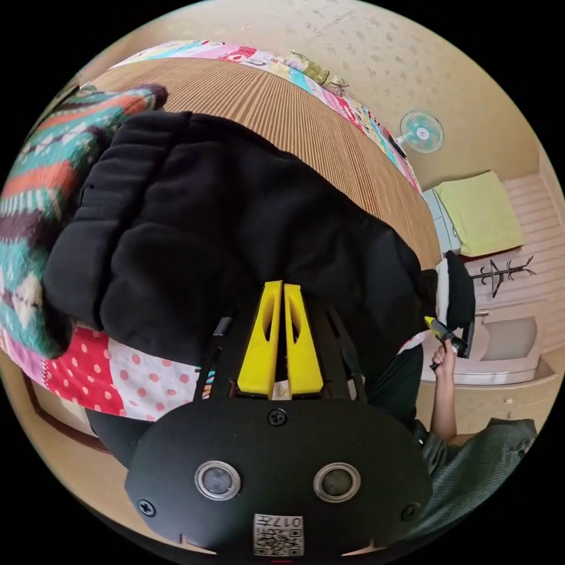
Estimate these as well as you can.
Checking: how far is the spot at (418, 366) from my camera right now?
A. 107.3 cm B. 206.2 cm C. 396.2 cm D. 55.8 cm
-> D
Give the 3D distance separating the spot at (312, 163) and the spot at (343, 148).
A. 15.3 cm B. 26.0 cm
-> B
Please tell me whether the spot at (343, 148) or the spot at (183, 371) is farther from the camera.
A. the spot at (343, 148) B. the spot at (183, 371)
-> A
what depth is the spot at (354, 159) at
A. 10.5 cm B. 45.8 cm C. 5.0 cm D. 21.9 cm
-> B
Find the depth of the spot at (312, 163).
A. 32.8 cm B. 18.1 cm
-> A
